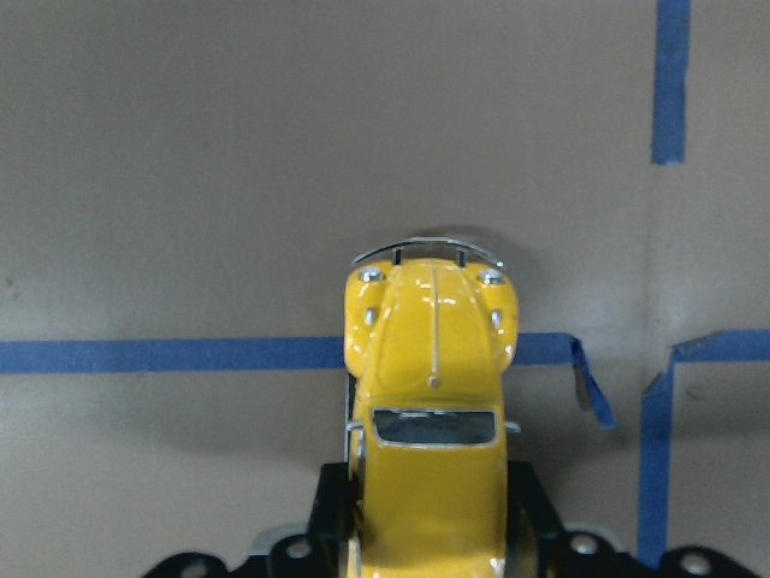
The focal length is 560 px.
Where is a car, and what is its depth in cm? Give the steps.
Pixel: (431, 397)
Edges: (351, 407), (504, 410)
Size in pixels = sqrt((504 - 351)**2 + (410 - 407)**2) = 153 px
Physical size ~ 3.9 cm
Distance = focal length * physical size / size in pixels = 560 * 3.9 / 153 = 14.3 cm
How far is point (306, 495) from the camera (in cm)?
18.0
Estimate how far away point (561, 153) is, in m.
0.171
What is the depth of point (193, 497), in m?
0.179
